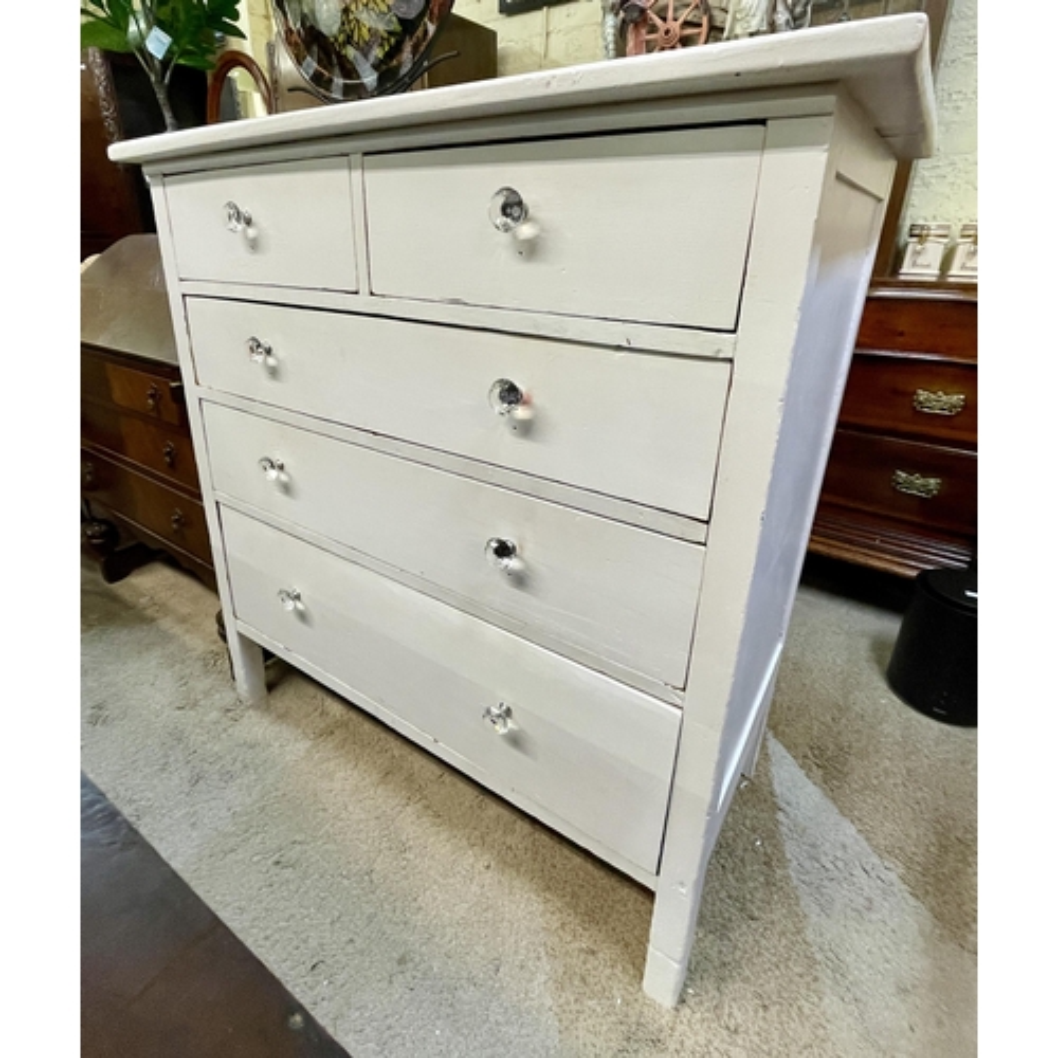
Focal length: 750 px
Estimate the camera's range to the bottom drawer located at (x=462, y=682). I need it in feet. Around 4.1 ft
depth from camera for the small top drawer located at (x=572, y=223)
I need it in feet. Around 2.9 ft
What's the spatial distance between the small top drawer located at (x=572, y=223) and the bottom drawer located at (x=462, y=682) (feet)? Around 2.4 ft
